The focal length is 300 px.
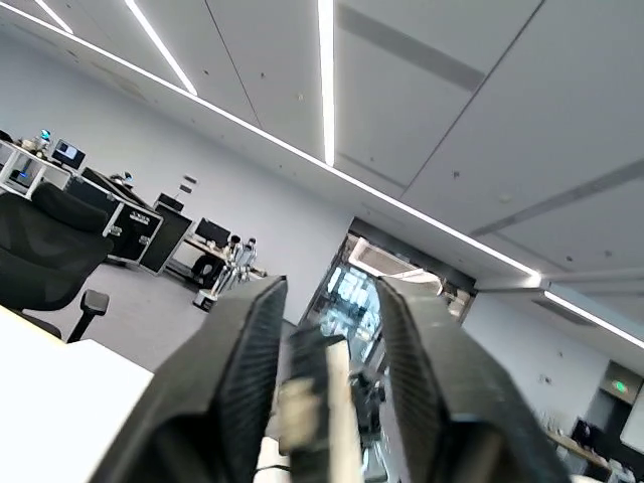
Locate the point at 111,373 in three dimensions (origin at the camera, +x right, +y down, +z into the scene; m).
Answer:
(-0.440, 0.227, 0.619)

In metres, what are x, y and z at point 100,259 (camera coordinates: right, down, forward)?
(-1.109, -0.015, 1.485)

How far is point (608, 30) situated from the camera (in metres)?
1.317

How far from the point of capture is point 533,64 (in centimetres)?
164.2

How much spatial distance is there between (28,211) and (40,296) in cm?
38.9

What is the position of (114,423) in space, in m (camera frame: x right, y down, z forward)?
(-0.352, 0.265, 0.500)

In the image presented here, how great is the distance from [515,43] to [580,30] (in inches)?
11.53

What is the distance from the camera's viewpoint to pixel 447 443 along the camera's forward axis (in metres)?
0.048

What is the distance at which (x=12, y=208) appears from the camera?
1297 mm

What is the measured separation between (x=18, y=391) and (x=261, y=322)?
24.61 inches

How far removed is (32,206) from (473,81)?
8.117 feet

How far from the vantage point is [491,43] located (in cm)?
165.8

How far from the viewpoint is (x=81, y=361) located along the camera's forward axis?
0.606 m

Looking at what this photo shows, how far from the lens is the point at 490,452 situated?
4.6 cm

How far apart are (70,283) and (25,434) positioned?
48.67 inches

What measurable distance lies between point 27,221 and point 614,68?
9.234ft

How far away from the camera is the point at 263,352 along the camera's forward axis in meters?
0.075

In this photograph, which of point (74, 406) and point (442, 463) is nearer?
point (442, 463)

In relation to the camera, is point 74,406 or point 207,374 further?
point 74,406

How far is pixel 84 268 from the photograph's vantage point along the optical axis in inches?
55.84
